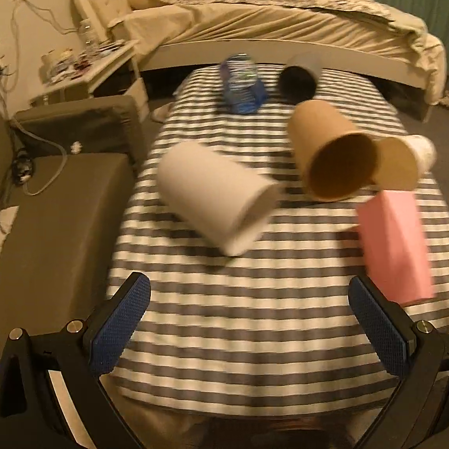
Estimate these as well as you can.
Input: Would a block dropped immediately to the image-left of the white cup near (x=214, y=193) crowd the space between the white cup near (x=214, y=193) and the brown cup near (x=332, y=154)?
Output: no
Input: Between the claim that the white cup near (x=214, y=193) is further left than the brown cup near (x=332, y=154) and the claim that the brown cup near (x=332, y=154) is further left than the white cup near (x=214, y=193), which is mistaken, the first claim or the second claim?
Output: the second claim
